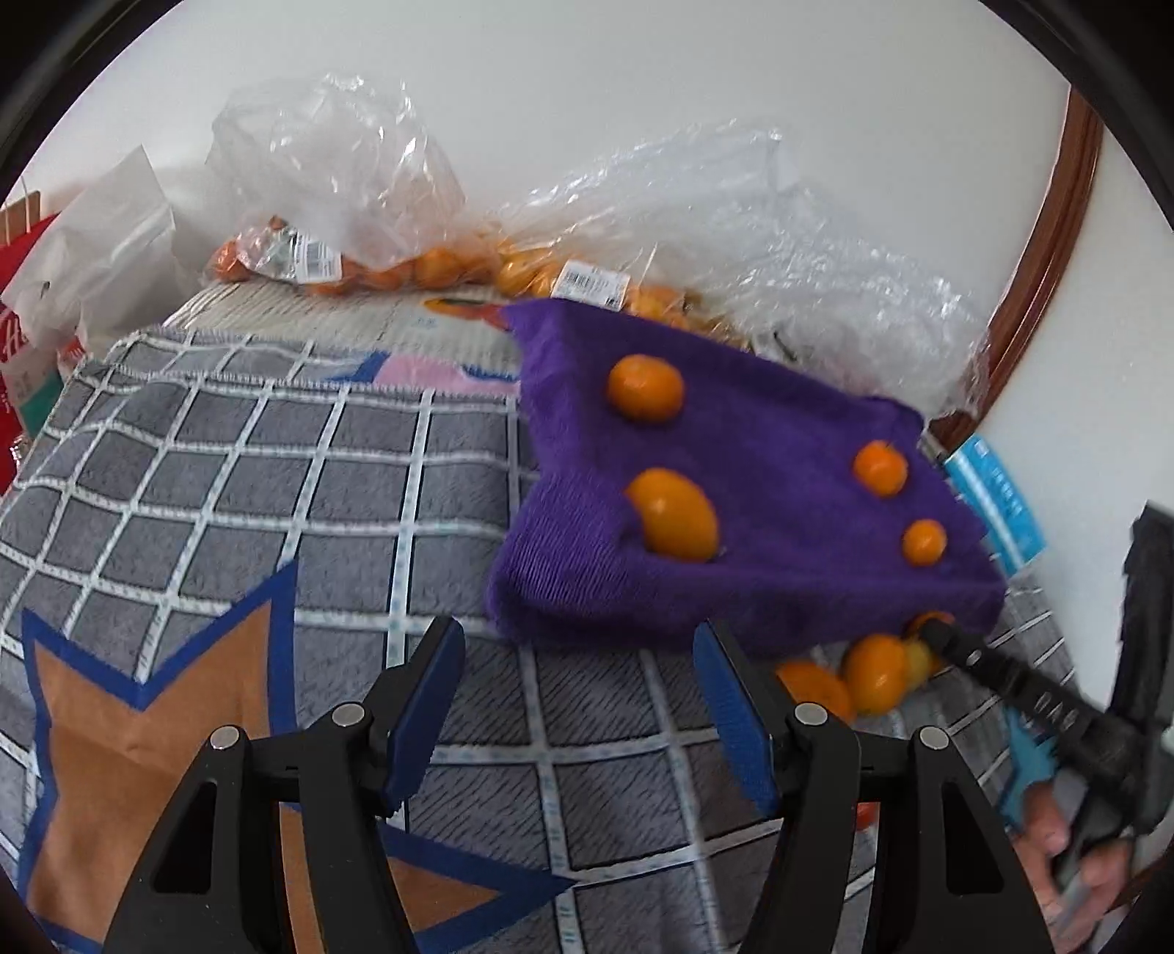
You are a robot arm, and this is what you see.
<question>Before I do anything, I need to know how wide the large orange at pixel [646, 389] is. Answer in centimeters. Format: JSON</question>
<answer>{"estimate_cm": 4.2}</answer>
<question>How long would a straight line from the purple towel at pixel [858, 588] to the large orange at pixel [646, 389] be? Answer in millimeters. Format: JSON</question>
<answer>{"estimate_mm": 140}</answer>
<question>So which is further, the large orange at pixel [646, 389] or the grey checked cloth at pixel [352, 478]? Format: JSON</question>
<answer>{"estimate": "large orange"}</answer>
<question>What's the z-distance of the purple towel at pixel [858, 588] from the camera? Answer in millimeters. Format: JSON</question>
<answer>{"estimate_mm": 156}</answer>
